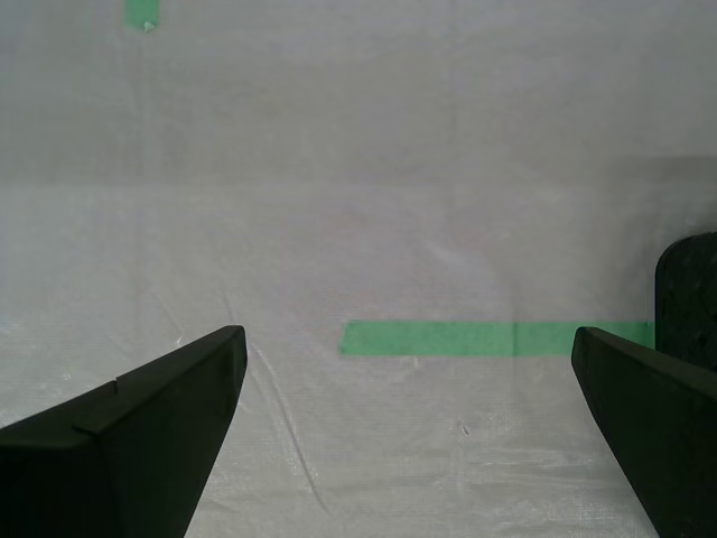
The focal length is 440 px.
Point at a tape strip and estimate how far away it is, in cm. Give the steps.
Position in the image: (374, 339)
Endpoints: (343, 338), (653, 338)
Apparent size = 653 - 343 = 310 px
Actual size ~ 17.4 cm
Depth = focal length * actual size / apparent size = 440 * 17.4 / 310 = 24.7 cm
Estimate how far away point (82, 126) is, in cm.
24.3
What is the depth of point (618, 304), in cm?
24.3
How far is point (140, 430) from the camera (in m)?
0.066
